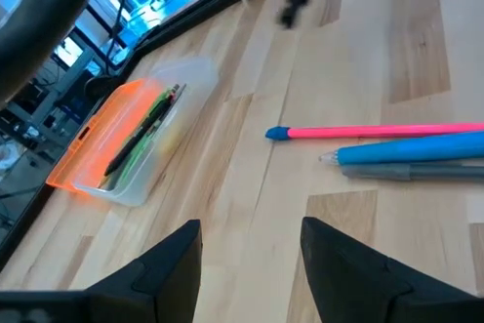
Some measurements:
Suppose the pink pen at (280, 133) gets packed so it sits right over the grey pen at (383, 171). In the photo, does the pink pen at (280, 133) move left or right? Right.
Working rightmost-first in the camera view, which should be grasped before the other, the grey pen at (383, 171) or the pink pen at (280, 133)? The grey pen.
